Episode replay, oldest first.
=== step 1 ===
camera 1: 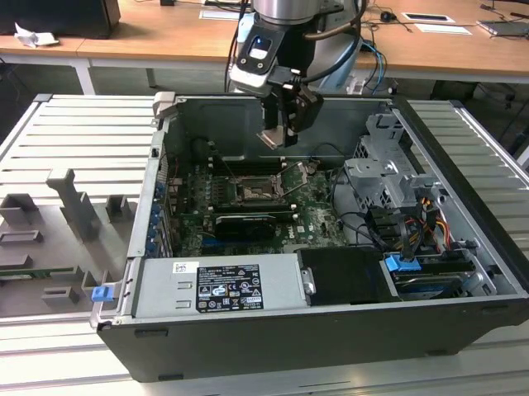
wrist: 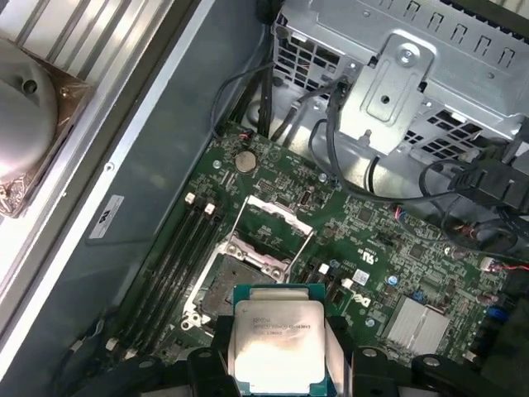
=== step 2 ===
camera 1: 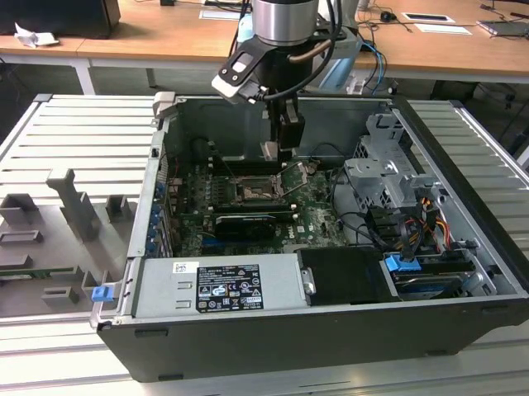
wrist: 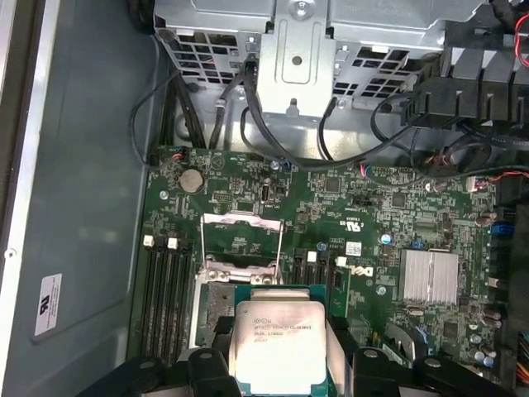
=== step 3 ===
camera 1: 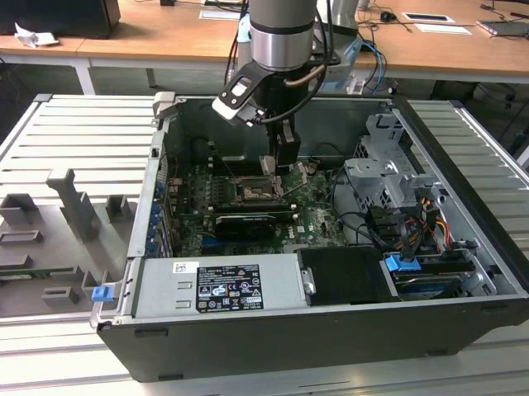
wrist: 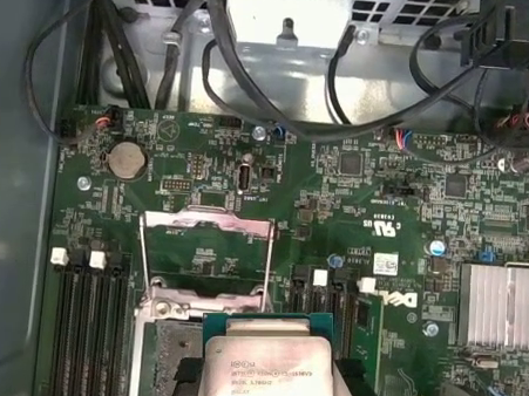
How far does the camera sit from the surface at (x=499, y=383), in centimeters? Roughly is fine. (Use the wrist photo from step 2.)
26 cm
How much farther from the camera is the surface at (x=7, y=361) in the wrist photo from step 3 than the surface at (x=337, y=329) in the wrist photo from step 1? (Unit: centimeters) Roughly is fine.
8 cm
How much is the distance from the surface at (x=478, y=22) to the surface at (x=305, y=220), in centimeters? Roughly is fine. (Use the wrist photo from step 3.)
12 cm
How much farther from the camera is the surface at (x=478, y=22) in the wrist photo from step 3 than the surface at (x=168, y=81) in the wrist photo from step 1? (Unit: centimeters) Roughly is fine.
4 cm
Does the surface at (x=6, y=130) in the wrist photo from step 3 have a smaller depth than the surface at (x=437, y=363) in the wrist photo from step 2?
no
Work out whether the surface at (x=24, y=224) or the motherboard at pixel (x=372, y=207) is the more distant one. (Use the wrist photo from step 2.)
the motherboard at pixel (x=372, y=207)
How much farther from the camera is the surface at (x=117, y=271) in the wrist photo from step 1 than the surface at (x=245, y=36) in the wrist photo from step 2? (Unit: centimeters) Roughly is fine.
4 cm
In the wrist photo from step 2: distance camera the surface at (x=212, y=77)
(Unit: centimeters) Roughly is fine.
29 cm
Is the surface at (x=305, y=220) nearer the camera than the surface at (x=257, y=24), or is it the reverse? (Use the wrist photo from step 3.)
the surface at (x=257, y=24)
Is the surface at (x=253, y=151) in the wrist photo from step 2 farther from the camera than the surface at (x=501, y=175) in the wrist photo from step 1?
yes
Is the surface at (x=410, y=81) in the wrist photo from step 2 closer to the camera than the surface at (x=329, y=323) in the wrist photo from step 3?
no
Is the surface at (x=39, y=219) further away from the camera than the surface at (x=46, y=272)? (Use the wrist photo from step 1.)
yes
